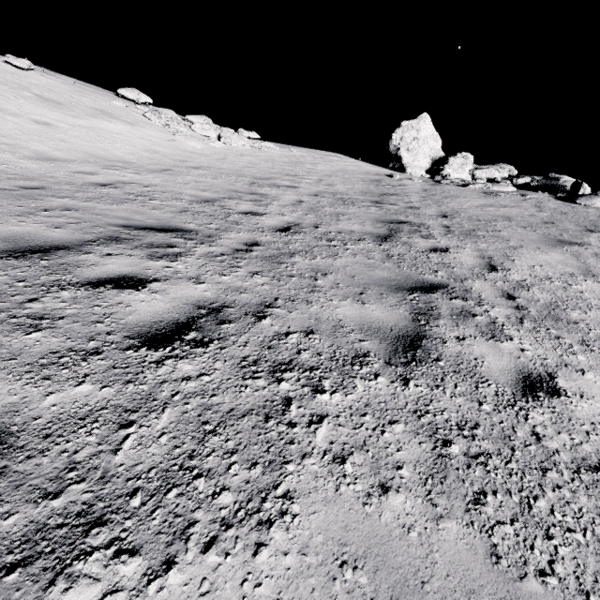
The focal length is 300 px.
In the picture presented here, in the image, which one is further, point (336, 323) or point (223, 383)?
point (336, 323)

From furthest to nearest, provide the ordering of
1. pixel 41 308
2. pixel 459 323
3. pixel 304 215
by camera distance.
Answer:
pixel 304 215 > pixel 459 323 > pixel 41 308

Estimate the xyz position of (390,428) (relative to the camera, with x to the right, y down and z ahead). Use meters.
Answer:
(0.61, 0.86, 2.01)

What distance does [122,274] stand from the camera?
324cm

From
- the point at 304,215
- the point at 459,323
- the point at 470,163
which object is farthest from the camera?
the point at 470,163

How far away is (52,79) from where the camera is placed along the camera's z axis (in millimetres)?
13164

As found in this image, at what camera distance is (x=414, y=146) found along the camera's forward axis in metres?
16.5

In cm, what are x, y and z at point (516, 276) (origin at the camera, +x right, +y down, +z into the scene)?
(399, -44, 554)

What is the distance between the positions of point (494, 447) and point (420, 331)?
4.55ft

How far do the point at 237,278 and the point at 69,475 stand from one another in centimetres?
257

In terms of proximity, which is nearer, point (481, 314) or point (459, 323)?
point (459, 323)

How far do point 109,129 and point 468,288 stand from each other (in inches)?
513

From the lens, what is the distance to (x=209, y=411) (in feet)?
6.19

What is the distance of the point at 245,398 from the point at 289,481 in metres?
0.62

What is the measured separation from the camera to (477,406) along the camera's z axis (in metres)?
2.35

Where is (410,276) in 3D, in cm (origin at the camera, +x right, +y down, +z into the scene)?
(175, -38, 477)

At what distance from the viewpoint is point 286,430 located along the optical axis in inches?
72.9

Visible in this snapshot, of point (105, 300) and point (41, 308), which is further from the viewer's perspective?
point (105, 300)

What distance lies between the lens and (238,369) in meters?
2.28

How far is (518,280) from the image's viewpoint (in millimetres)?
5363

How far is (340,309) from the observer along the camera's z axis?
11.1 ft

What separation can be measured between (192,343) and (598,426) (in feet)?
10.9

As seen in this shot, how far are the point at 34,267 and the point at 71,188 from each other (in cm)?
382
